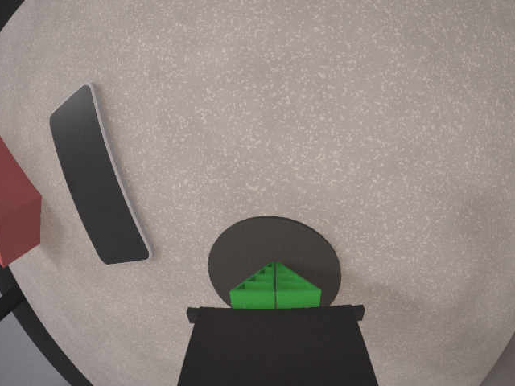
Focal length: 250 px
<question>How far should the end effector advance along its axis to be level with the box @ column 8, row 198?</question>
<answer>0.8 centimeters</answer>
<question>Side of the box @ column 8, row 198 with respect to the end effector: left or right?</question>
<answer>left</answer>
